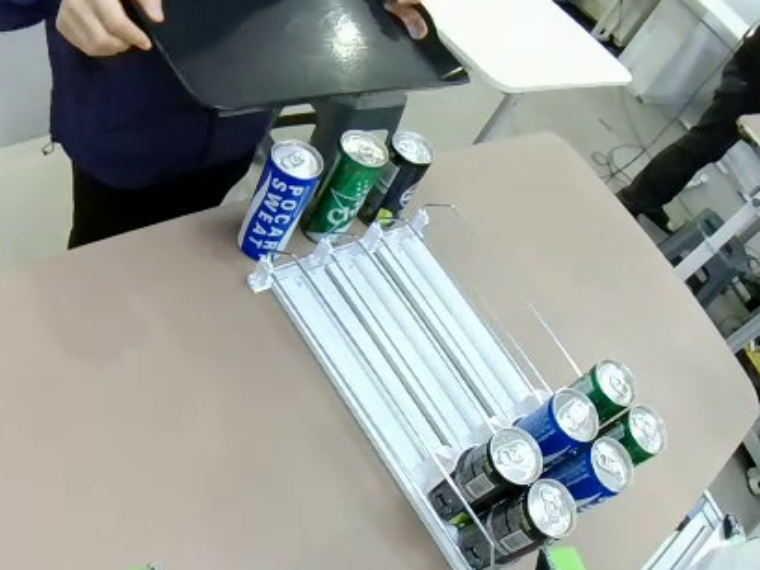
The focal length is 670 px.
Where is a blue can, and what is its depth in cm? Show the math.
Pixel: (290, 179)
Edges: (256, 191), (302, 210)
Apparent span = √((302 - 256)² + (210 - 191)²) = 50 px
True span ≈ 4.9 cm
Depth = focal length × true span / apparent span = 670 × 4.9 / 50 = 65.7 cm
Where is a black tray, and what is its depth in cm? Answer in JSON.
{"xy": [270, 26], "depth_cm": 68.6}
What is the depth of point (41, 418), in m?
0.55
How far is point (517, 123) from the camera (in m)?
2.58
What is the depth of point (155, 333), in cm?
62.3
